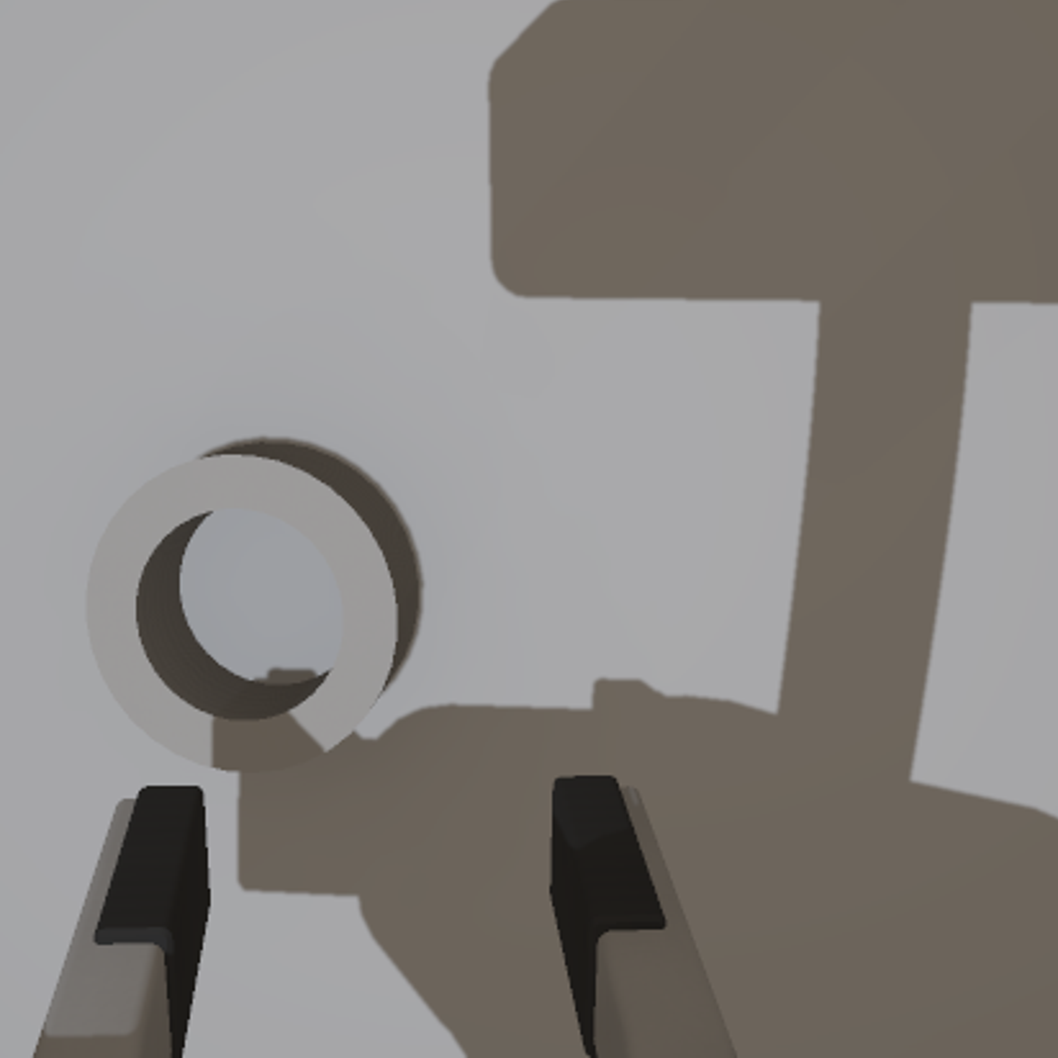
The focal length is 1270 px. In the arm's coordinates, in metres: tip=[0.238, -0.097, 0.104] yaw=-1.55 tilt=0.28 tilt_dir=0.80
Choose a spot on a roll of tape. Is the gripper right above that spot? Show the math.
Roll of tape: pixel (178, 663)
Where the gripper would land: (437, 722)
Error right in the picture ≈ -0.040 m
Error up in the picture ≈ 0.012 m
Picture right, in the arm's axes = (cos(yaw), sin(yaw)) = (cos(-1.55), sin(-1.55)) = (0.021, -1.000)
Picture up, in the arm's axes = (-sin(yaw), cos(yaw)) = (1.000, 0.021)
Move = error right × picture right + error up × picture up = -0.040 × (0.021, -1.000) + 0.012 × (1.000, 0.021) = (0.011, 0.040) m
Target = tip + move = (0.238, -0.097) + (0.011, 0.040) = (0.249, -0.057) m
Distance to move = √(0.011² + 0.040²) = 0.041 m
Lined up (within 0.02 m)? 0.041 ≥ 0.02, so no
